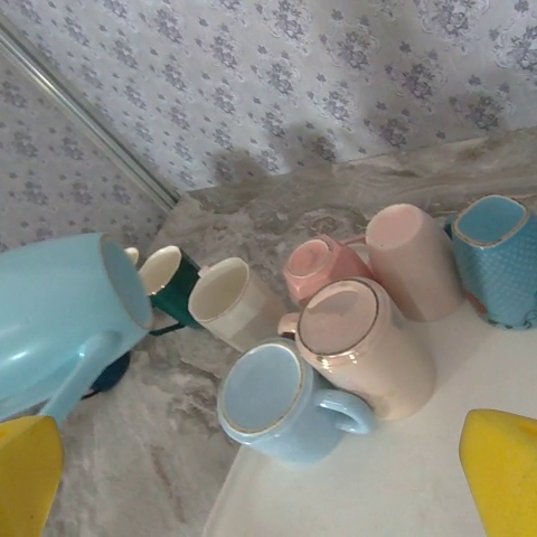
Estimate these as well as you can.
Input: If an outpainting tool extended the scene outward past the cream mug at pixel (350, 332), away from the light-blue mug at pixel (15, 330), which border would grow, left or right?
Output: right
Input: If the handle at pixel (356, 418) and the light-blue mug at pixel (15, 330) swapped places, would the handle end up farther from the camera than it is now?
Output: no
Input: For someone standing behind the camera and facing the same way, is the light-blue mug at pixel (15, 330) to their left or right of the handle?
Output: left
Input: With two side-by-side cameras at this spot, which would have the smaller pixel offset between views: the light-blue mug at pixel (15, 330) or the handle?
Output: the handle
